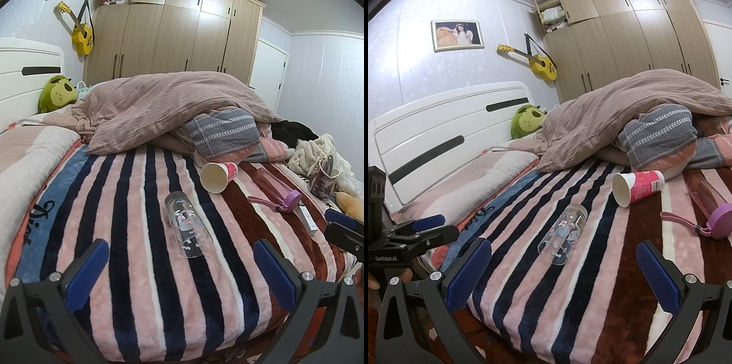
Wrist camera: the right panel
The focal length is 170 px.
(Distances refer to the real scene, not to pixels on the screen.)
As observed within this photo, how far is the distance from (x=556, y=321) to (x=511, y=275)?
138 millimetres

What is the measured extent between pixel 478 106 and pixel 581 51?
1551 millimetres

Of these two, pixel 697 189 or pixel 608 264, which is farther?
pixel 697 189

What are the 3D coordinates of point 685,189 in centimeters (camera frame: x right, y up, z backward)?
(35.5, -1.5, -35.3)

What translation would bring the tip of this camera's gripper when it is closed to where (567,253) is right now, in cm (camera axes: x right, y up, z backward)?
(2.1, -9.2, -17.9)

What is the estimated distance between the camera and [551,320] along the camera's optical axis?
20.4 centimetres

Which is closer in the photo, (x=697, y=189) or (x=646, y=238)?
(x=646, y=238)

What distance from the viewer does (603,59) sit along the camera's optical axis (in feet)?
5.363

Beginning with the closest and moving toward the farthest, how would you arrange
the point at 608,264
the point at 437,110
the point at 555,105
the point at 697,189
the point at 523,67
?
1. the point at 608,264
2. the point at 697,189
3. the point at 437,110
4. the point at 523,67
5. the point at 555,105

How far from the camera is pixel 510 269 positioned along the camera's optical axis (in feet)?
1.040

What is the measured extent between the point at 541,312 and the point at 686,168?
1.877 feet

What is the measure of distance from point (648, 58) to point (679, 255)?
2.130m

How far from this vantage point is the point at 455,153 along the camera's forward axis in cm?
92.0

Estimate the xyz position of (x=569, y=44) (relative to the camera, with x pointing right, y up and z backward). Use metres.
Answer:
(0.214, 1.785, -1.707)

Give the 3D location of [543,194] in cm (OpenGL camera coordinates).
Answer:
(-2.0, -4.1, -55.5)

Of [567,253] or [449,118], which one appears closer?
[567,253]

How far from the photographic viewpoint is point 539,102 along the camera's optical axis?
1.854 m

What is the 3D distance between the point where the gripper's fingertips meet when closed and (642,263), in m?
0.062

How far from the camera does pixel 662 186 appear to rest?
372mm

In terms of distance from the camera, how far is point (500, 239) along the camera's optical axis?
1.355ft

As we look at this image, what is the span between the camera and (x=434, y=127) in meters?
0.803

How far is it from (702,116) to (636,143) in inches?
16.34

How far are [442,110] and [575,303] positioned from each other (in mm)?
1136

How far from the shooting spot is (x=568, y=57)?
181.7 centimetres

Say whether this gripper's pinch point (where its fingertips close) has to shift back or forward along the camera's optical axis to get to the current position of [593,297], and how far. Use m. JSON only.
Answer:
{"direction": "forward", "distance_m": 0.088}

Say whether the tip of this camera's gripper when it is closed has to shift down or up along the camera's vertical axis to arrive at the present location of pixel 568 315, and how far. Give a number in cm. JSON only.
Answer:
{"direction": "down", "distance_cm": 16.0}

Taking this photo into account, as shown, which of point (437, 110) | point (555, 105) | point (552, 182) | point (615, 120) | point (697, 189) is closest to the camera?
point (697, 189)
